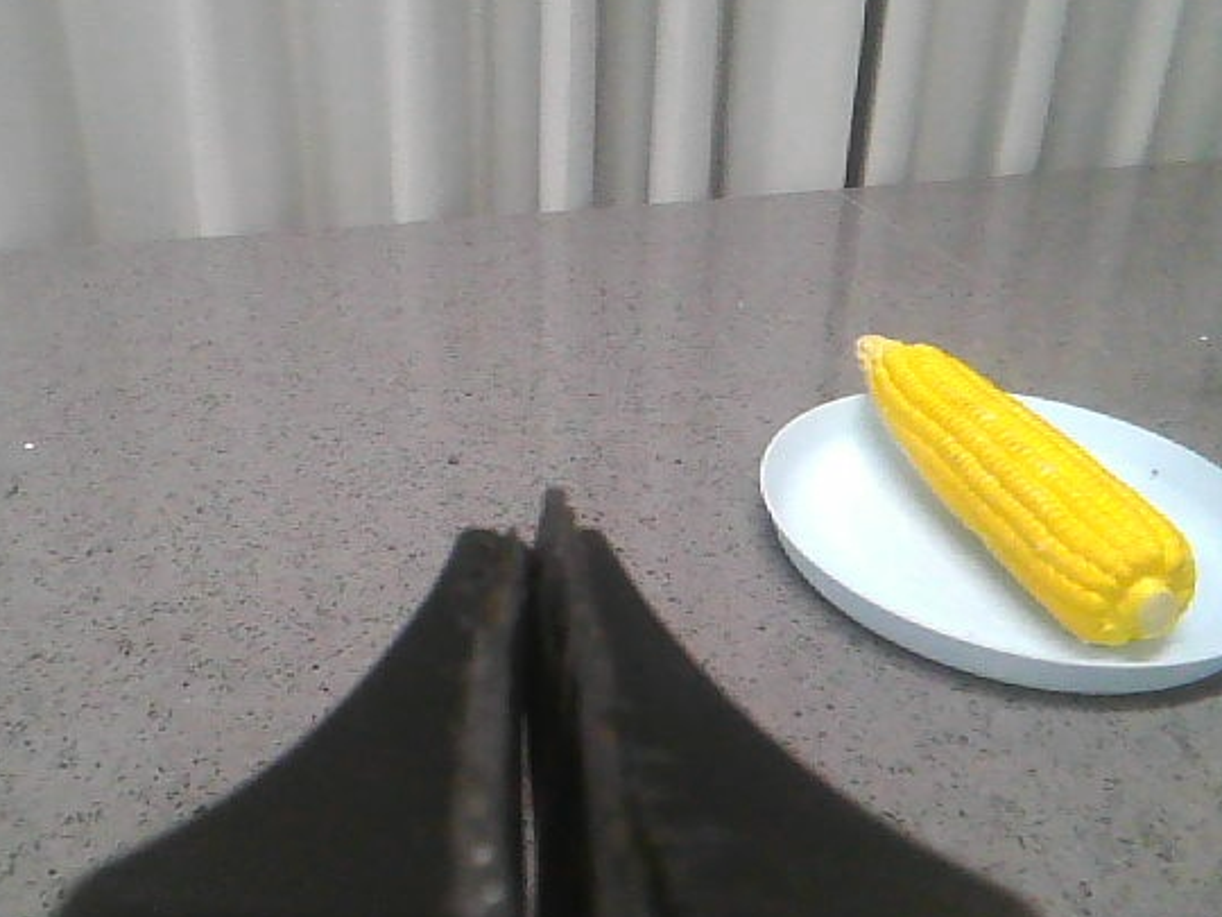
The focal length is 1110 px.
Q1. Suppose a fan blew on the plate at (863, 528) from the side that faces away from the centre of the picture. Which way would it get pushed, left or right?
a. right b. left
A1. b

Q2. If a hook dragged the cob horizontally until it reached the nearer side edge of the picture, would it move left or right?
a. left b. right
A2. b

